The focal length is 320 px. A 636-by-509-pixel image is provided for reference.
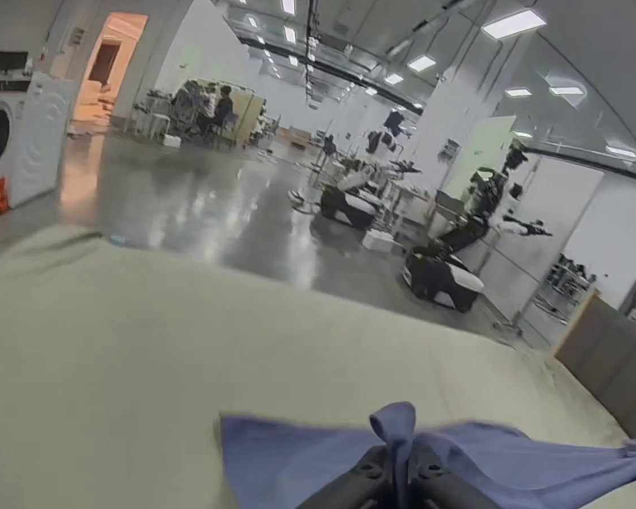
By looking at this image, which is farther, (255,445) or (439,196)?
(439,196)

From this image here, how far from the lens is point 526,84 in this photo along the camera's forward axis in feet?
20.814

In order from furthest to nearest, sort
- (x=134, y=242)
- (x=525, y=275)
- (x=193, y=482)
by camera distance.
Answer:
1. (x=525, y=275)
2. (x=134, y=242)
3. (x=193, y=482)

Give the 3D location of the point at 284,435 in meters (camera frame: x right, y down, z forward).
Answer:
(-0.059, 0.250, 0.411)

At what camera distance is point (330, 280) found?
7.660 ft

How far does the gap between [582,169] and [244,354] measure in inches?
127.46

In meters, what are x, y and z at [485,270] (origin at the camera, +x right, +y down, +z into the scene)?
(1.897, 0.139, 3.347)

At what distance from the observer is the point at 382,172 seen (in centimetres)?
396.4

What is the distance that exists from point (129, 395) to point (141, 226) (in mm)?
2048

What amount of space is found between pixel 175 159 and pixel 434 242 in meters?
3.820

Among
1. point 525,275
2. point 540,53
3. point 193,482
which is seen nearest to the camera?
point 193,482

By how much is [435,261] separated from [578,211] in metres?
1.425

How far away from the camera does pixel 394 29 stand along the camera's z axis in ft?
22.015

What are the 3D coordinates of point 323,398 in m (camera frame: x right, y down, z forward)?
(0.002, 0.250, 0.530)

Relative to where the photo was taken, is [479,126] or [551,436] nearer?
[551,436]

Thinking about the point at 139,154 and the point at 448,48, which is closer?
the point at 139,154

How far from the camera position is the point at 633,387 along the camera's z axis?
0.684 metres

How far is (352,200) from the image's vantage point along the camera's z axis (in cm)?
394.8

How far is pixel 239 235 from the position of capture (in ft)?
8.515

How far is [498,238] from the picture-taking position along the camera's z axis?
3.285 meters

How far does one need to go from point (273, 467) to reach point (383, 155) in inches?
153.94

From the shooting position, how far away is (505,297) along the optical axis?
2.863 m

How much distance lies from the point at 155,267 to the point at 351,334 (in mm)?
520
